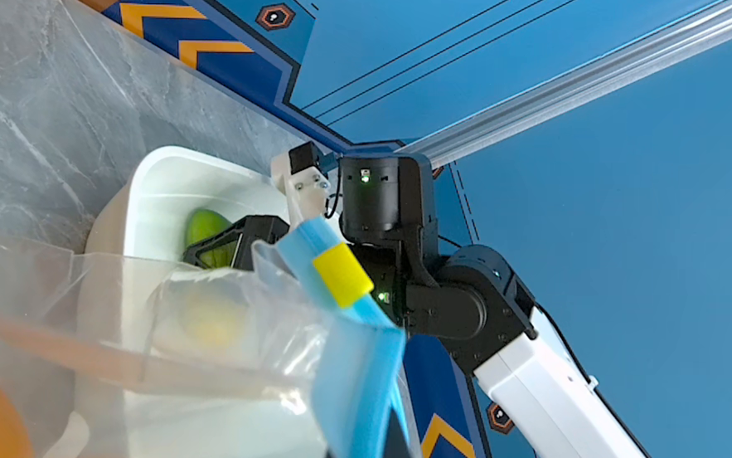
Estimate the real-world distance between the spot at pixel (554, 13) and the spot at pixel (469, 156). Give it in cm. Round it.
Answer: roughly 31 cm
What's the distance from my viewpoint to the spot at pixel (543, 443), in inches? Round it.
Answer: roughly 16 in
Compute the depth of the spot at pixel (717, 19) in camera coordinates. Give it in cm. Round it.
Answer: roughly 79 cm
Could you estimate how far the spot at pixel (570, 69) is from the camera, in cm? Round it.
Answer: roughly 88 cm
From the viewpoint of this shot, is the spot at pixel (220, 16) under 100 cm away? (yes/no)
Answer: yes
